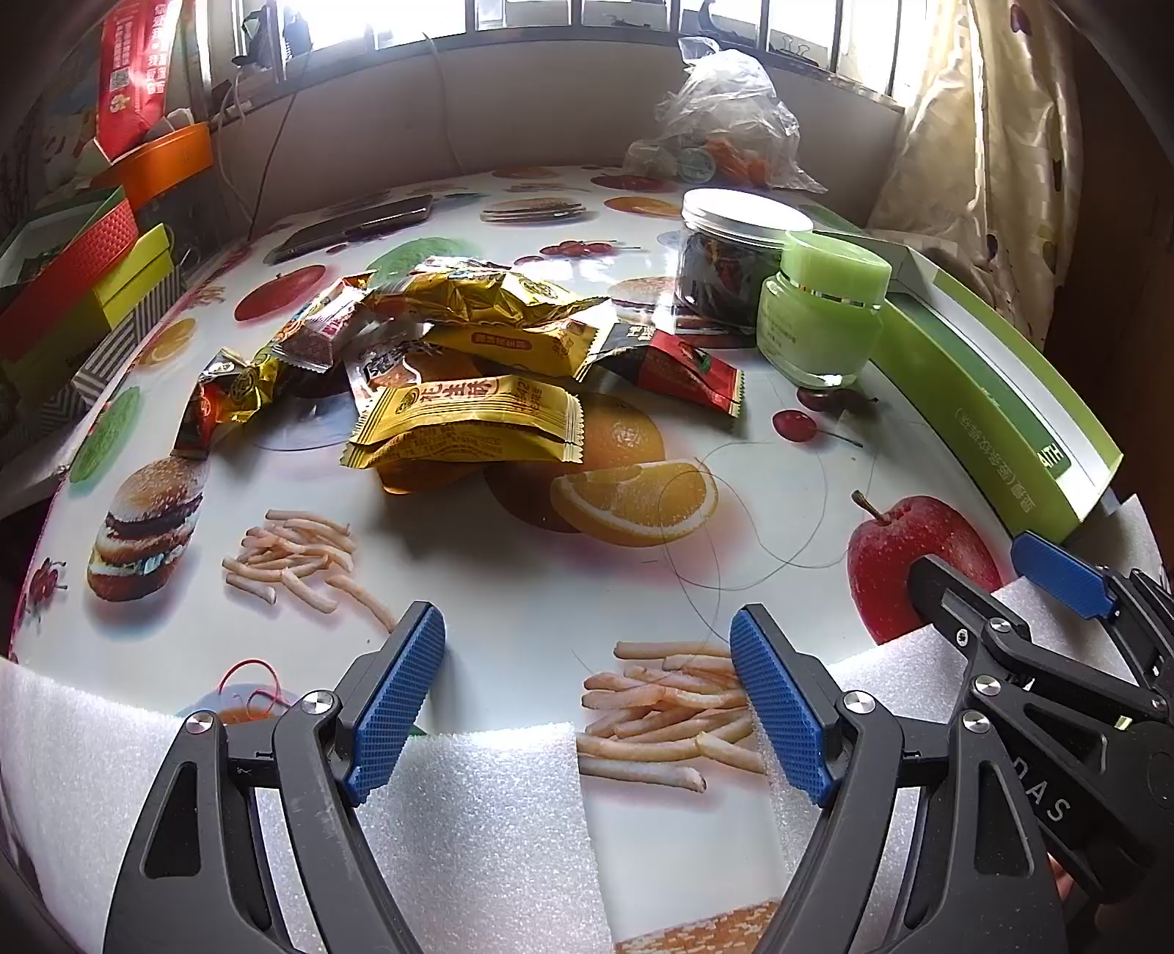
the depth move for the plastic bag at x=727, y=127 to reach the dark red packet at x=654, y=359, relative to the camera, is closer
As the camera sees it, getting the plastic bag at x=727, y=127 to the phone at x=365, y=223 takes a move of 0.37 metres left, 0.17 metres down and 0.05 metres back.
Horizontal move in the image needed to bring the phone to the dark red packet: right.
In this shot, the vertical image direction of the plastic bag at x=727, y=127 with respect to the dark red packet is up.
